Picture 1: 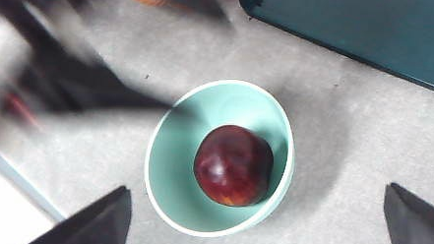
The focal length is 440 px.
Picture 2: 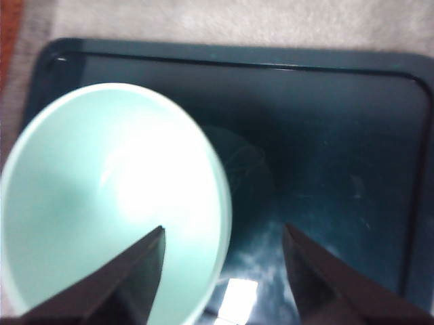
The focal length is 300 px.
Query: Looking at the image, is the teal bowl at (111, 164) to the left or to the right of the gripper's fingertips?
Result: Left.
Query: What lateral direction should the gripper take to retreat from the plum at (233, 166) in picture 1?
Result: Right.
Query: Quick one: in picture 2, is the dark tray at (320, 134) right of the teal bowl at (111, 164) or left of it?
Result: Right.
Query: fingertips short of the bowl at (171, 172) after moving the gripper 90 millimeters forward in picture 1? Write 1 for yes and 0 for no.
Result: 1
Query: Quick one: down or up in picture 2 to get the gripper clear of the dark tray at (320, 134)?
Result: Down.
